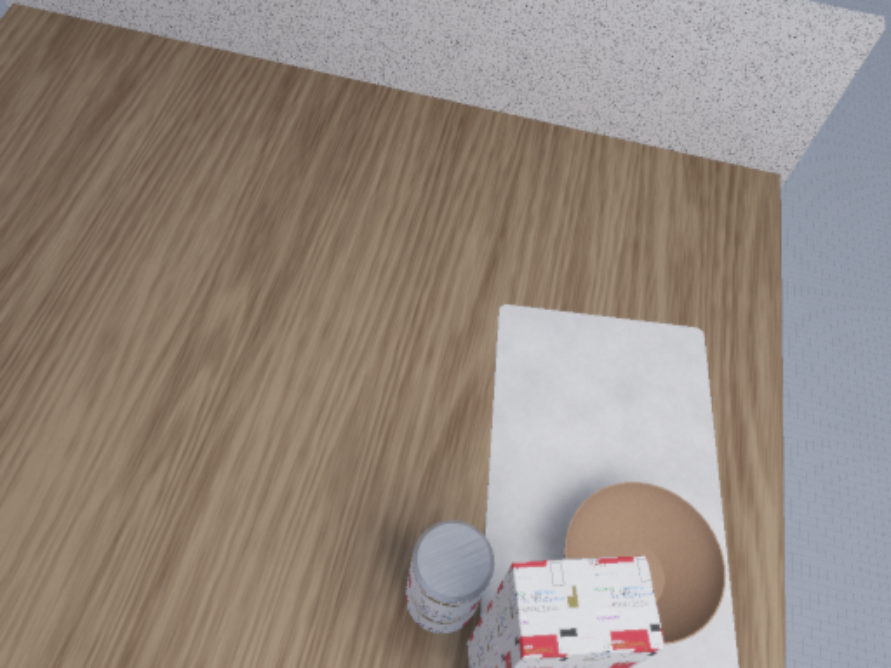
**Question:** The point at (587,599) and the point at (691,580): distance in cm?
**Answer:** 29 cm

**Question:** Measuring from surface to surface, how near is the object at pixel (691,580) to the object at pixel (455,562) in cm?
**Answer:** 7 cm

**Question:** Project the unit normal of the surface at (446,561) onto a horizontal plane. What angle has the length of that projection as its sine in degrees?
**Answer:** 0 deg

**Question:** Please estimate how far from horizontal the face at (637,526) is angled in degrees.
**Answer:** 43 deg

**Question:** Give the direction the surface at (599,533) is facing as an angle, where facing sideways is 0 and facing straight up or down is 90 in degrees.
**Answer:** 47 deg

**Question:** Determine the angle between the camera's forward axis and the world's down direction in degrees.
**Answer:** 32 deg

